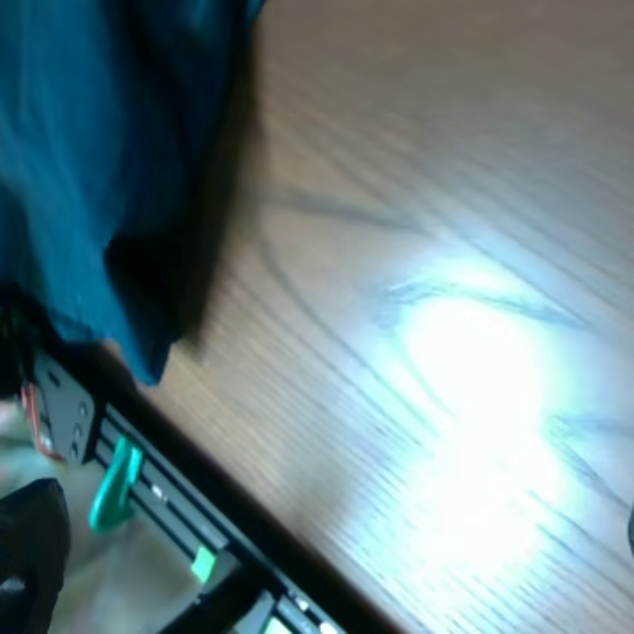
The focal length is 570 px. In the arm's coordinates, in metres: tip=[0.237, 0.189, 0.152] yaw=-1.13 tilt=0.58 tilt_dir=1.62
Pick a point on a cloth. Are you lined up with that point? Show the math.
Cloth: at (78, 85)
Spot straight below the gripper: (560, 325)
Error right in the picture ≈ -0.193 m
Error up in the picture ≈ 0.099 m
Picture right, in the arm's axes = (cos(yaw), sin(yaw)) = (cos(-1.13), sin(-1.13)) = (0.427, -0.904)
Picture up, in the arm's axes = (-sin(yaw), cos(yaw)) = (0.904, 0.427)
Move = error right × picture right + error up × picture up = -0.193 × (0.427, -0.904) + 0.099 × (0.904, 0.427) = (0.007, 0.217) m
Goal = tip + move = (0.237, 0.189) + (0.007, 0.217) = (0.244, 0.406) m
Length of the move = √(0.007² + 0.217²) = 0.217 m
Lined up (within 0.02 m)? 0.217 ≥ 0.02, so no
